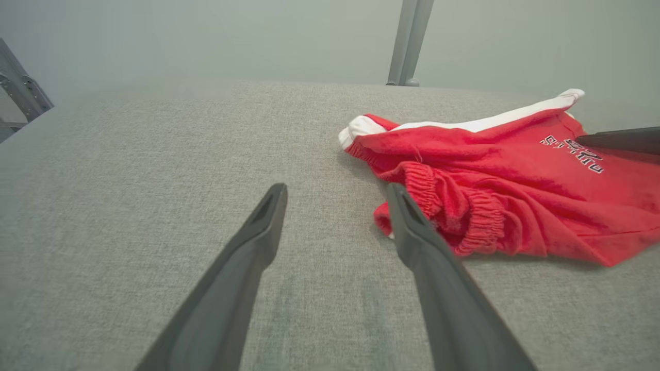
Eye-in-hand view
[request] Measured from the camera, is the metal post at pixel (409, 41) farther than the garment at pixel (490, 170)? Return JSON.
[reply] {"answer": true}
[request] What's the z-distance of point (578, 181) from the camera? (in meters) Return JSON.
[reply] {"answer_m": 0.174}
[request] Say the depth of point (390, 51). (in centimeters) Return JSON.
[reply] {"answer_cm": 56.6}
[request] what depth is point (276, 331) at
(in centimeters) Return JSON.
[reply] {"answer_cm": 13.3}
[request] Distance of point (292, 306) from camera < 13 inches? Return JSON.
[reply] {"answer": true}
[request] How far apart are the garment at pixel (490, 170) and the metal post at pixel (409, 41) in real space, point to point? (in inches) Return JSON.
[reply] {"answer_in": 18.8}
